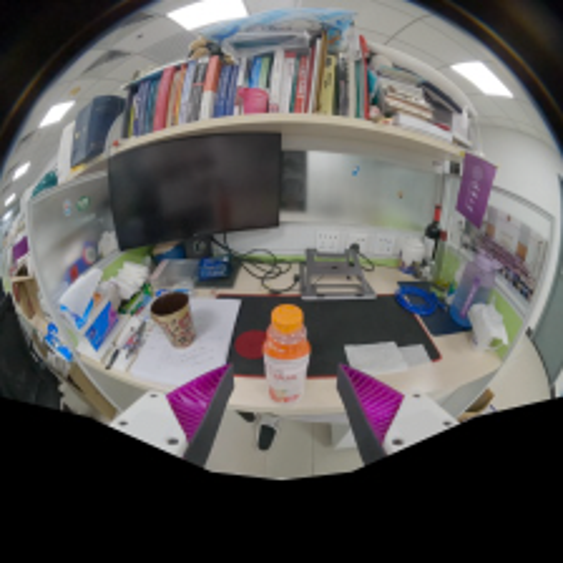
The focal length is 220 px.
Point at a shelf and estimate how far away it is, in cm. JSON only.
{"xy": [252, 126], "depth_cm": 46.7}
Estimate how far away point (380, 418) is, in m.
0.079
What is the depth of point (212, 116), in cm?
46.3
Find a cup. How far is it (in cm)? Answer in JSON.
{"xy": [174, 317], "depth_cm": 39.0}
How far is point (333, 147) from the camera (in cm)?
64.8
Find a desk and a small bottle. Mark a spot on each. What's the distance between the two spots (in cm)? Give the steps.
Desk: at (378, 335), depth ≈ 49.4 cm
Small bottle: at (287, 355), depth ≈ 27.4 cm
Difference in the image plane ≈ 23.2 cm
Depth difference = 49.4 - 27.4 = 22.0 cm
Straight-line distance = sqrt(difference in the image plane^2 + depth difference^2) = sqrt(23.2^2 + 22.0^2) = 32.0 cm
